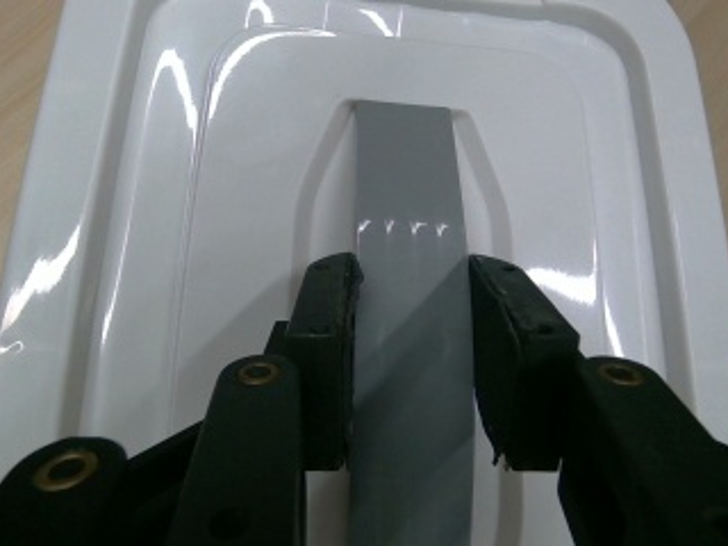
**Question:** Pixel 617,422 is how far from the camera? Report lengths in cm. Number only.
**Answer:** 5.7

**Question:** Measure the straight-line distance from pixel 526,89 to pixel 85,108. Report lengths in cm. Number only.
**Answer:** 10.2

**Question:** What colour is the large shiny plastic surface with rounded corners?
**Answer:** The large plastic surface is white.

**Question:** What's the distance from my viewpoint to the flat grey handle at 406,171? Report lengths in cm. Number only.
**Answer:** 10.0

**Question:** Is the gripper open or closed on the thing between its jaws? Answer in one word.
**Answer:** Closed

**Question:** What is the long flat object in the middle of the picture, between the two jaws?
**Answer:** a flat grey handle

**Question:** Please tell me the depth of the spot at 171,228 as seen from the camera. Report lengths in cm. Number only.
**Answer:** 10.2

